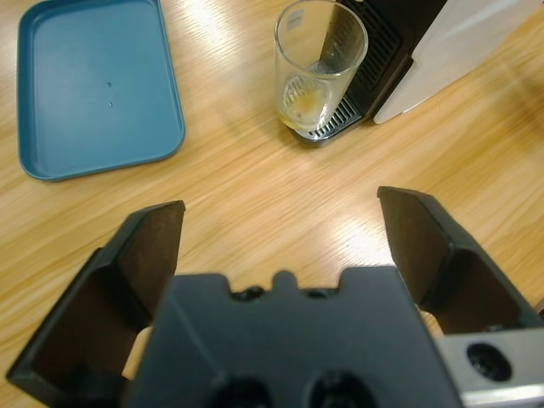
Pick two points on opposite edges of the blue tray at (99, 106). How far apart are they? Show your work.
True span ≈ 17.1 cm
Edge pixels: (18, 90), (176, 90)
Apparent span = 176 - 18 = 158 px
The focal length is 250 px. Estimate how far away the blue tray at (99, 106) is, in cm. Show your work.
Depth = focal length × true span / apparent span = 250 × 17.1 / 158 = 27.1 cm
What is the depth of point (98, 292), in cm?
7.0
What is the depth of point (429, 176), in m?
0.290
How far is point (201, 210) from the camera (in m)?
0.263
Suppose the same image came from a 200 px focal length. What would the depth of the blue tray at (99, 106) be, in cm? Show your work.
Depth = focal length × true span / apparent span = 200 × 17.1 / 158 = 21.6 cm
